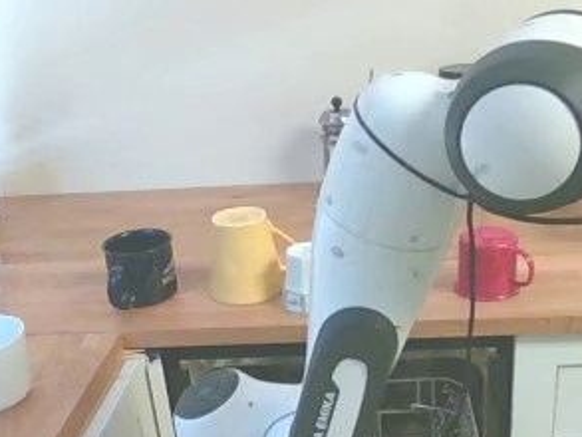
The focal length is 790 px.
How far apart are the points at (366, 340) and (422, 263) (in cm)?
7.4
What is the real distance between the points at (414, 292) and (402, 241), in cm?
4.5
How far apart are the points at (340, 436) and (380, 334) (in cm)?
9.3
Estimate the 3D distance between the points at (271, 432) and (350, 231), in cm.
23.5
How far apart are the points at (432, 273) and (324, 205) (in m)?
0.101
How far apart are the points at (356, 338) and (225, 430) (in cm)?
19.4
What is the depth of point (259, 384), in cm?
75.3
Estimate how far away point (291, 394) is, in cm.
74.9
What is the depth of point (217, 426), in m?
0.722
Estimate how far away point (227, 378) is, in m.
0.750
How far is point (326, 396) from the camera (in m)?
0.618
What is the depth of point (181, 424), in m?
0.736
